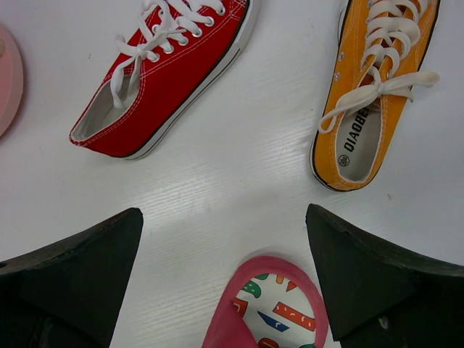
After turning the image 90 degrees counterclockwise, is the sneaker seen at (x=187, y=41) below or above the flip-flop seen at (x=271, y=307)?

below

With the camera looking straight north, which compass direction, east or west, leads from the flip-flop seen at (x=271, y=307) toward the sneaker seen at (x=187, y=41)?

west

